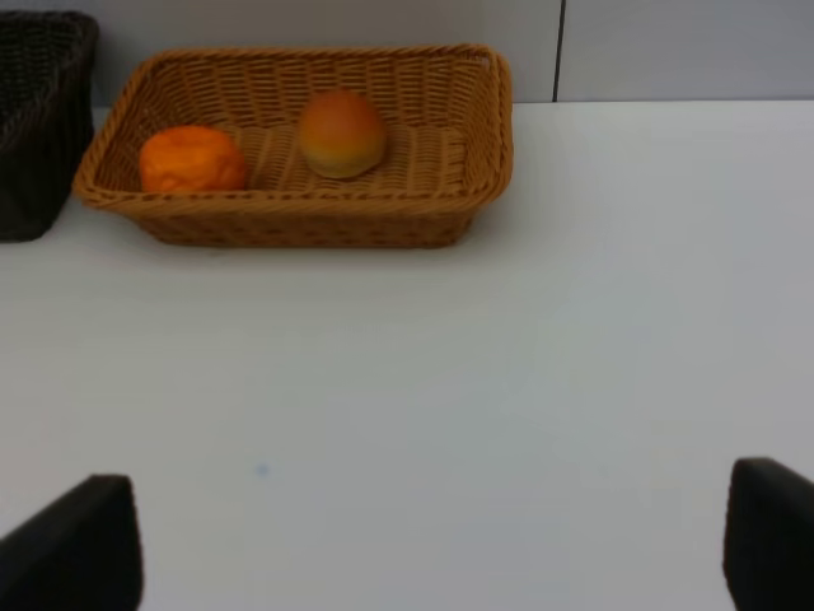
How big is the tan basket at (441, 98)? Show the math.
Actual span ≈ 28.9 cm
Opposite edges: (87, 151), (511, 144)
Span in the image = sqrt((511 - 87)^2 + (151 - 144)^2) = 424 px
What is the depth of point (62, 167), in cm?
57.2
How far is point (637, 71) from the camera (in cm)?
62.8
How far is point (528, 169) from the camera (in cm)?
59.7
